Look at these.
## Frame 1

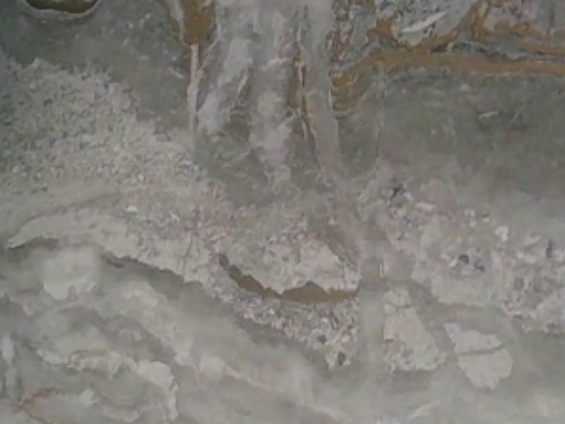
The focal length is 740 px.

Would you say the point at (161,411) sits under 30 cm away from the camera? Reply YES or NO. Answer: YES.
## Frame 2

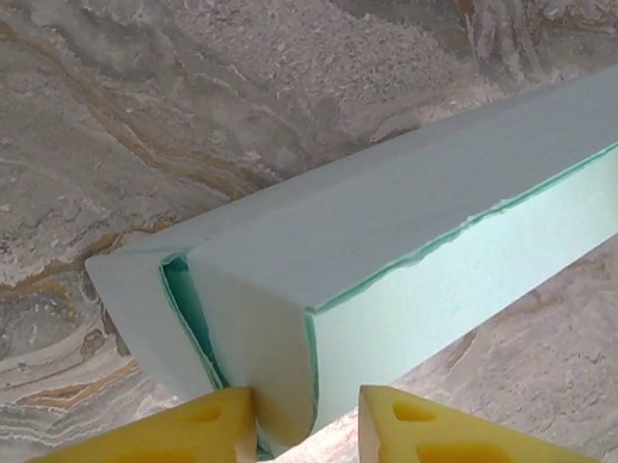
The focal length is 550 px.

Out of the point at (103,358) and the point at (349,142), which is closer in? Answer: Between the point at (103,358) and the point at (349,142), the one that comes first in depth is the point at (103,358).
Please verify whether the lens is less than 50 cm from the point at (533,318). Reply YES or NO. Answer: YES.
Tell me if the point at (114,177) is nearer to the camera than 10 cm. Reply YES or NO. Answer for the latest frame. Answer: NO.
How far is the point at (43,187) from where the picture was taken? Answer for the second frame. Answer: The point at (43,187) sits 18.4 cm from the camera.
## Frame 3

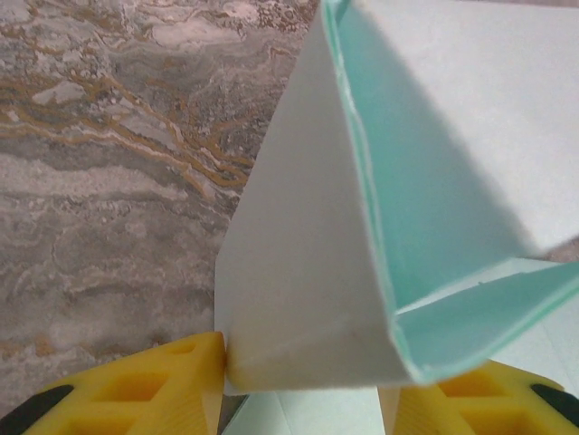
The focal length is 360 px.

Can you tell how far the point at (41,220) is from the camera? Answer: From the viewpoint of this photo, the point at (41,220) is 11.3 cm away.
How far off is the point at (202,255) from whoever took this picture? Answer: Measured from the camera, the point at (202,255) is 12.8 cm away.
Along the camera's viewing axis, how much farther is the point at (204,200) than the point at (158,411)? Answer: The difference in camera distance, the point at (204,200) minus the point at (158,411), is 7.9 cm.
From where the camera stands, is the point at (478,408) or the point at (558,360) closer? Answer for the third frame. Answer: For the point at (478,408) versus the point at (558,360), closer to the camera is the point at (478,408).
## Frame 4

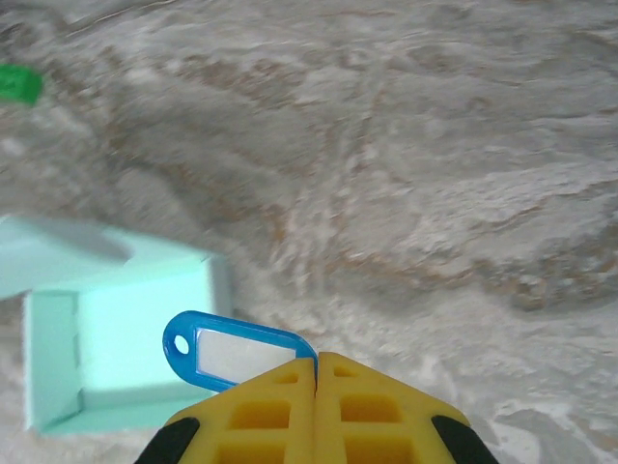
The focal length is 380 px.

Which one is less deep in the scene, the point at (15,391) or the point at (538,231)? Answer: The nearer to the camera, of the point at (15,391) and the point at (538,231), is the point at (538,231).
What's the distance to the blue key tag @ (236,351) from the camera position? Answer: The blue key tag @ (236,351) is at a depth of 9.8 cm.
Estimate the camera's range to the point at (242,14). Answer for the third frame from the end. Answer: The image puts the point at (242,14) at a depth of 22.0 cm.
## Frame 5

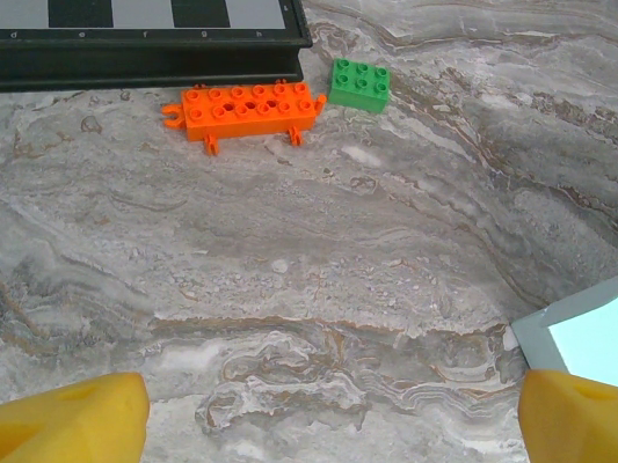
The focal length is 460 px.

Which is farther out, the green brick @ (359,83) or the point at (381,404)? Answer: Of the green brick @ (359,83) and the point at (381,404), the camera is farther from the green brick @ (359,83).
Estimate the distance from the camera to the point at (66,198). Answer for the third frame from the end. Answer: In camera coordinates, the point at (66,198) has a depth of 11.8 cm.
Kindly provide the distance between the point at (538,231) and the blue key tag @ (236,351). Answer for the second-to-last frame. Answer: A string stretched from the point at (538,231) to the blue key tag @ (236,351) would measure 24.0 cm.
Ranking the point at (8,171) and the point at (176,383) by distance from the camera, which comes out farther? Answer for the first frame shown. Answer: Checking the point at (8,171) against the point at (176,383), the farther from the camera turns out to be the point at (8,171).
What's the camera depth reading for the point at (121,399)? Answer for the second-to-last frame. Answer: The point at (121,399) appears at a camera distance of 30.5 cm.
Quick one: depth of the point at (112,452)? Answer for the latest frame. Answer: The point at (112,452) sits 8.2 cm from the camera.
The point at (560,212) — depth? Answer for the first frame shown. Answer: Looking through the camera, the point at (560,212) is about 15.5 cm away.
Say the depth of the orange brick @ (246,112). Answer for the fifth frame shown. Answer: Along the camera's viewing axis, the orange brick @ (246,112) is 33.4 cm out.
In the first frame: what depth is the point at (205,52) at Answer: The image puts the point at (205,52) at a depth of 20.1 cm.
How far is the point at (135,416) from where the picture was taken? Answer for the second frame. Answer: The point at (135,416) sits 19.3 cm from the camera.
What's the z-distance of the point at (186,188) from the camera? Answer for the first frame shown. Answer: Relative to the camera, the point at (186,188) sits at a depth of 20.3 cm.
